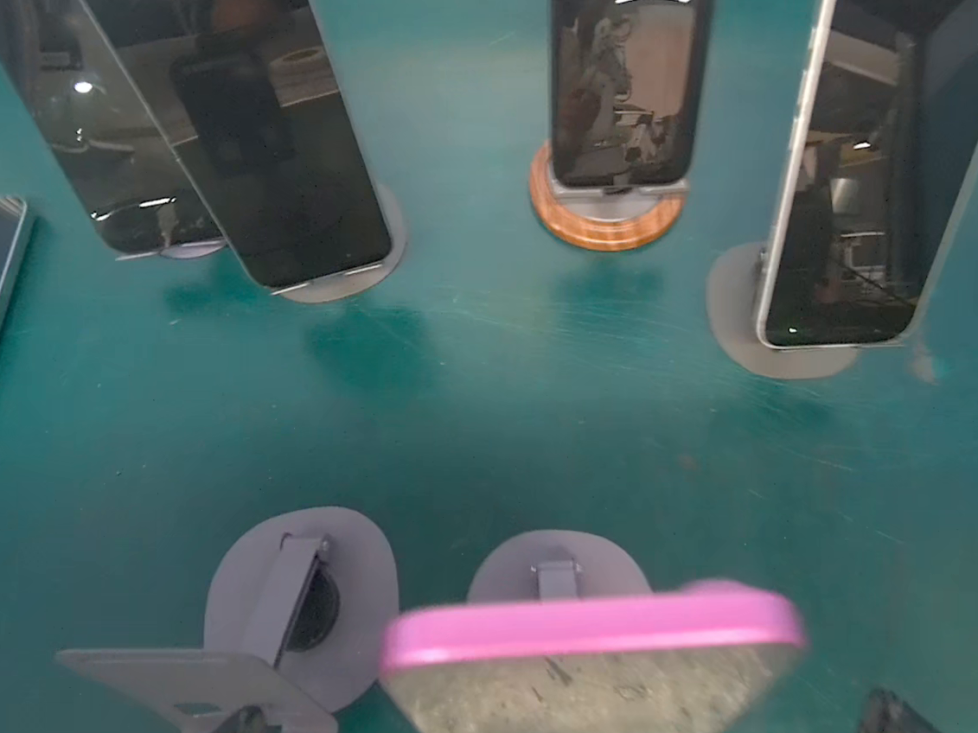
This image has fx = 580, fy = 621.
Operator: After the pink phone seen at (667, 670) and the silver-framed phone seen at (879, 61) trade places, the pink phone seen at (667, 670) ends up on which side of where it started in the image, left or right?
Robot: Right
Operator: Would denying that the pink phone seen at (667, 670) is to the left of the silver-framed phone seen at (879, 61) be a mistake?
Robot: Yes
